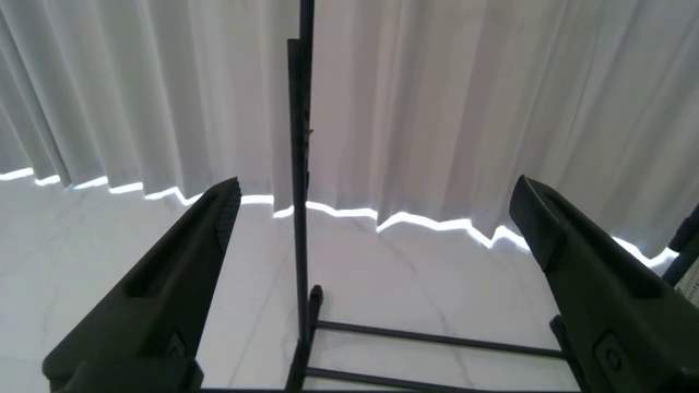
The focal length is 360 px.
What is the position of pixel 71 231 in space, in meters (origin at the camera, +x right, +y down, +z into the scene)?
(-0.971, 0.116, 1.239)

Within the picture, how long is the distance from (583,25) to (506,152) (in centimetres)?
41.7

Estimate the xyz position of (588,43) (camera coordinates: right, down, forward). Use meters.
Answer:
(0.706, -0.458, 1.026)

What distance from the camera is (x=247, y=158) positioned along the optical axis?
4.489ft

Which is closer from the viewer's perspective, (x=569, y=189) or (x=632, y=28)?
(x=632, y=28)

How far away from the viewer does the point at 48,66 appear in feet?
4.05

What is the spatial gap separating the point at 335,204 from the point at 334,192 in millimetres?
51

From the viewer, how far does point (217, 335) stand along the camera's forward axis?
3.123ft

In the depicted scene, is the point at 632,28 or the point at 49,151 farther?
the point at 49,151

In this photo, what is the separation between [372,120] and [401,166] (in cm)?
20.1

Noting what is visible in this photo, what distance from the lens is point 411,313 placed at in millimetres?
1057

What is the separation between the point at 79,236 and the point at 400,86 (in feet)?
3.99

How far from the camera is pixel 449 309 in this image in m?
1.08

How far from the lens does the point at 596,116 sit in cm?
114.7

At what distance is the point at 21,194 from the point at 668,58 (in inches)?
89.95

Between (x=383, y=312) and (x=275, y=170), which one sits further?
(x=275, y=170)

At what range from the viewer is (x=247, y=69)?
3.896ft

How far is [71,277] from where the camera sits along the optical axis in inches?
42.55

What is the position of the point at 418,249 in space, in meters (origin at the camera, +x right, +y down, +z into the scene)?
(0.264, 0.185, 1.296)

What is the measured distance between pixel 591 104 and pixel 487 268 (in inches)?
24.41

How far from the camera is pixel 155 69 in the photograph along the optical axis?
1.22 m
